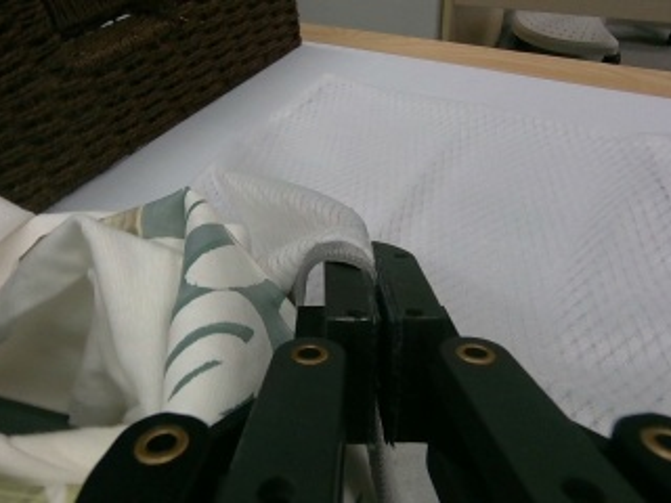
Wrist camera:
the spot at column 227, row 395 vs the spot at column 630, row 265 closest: the spot at column 227, row 395
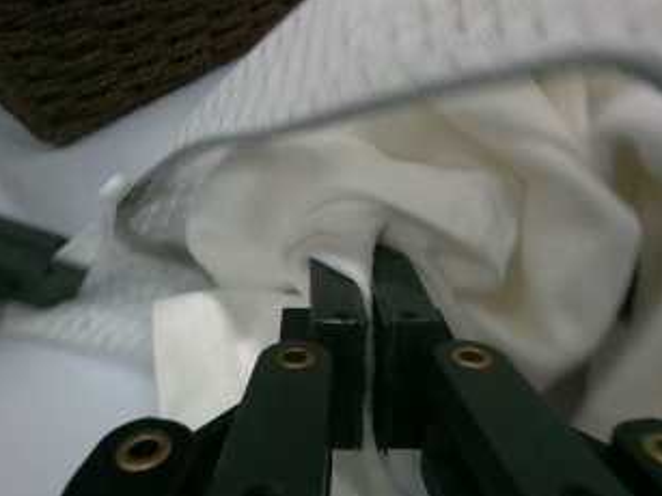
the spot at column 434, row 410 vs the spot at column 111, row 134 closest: the spot at column 434, row 410
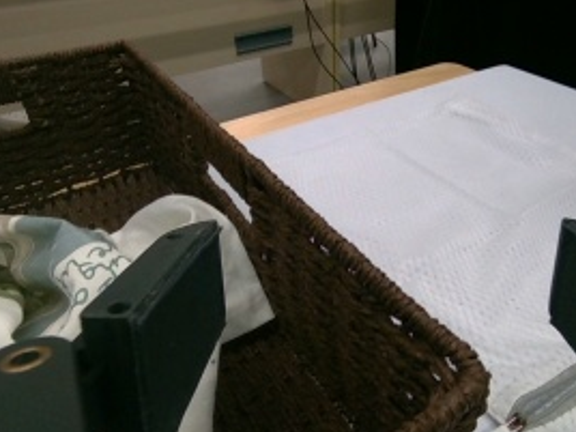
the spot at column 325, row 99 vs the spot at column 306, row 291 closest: the spot at column 306, row 291
